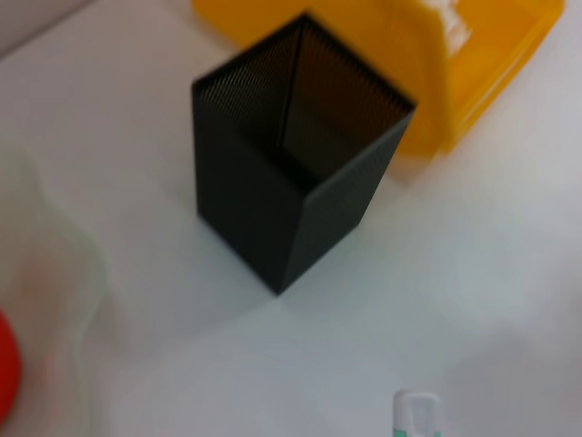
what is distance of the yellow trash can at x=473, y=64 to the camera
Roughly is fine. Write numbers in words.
three hundred ninety-five millimetres

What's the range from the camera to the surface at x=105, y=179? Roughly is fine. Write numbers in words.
three hundred twenty-nine millimetres

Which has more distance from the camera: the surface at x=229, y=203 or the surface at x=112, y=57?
the surface at x=112, y=57

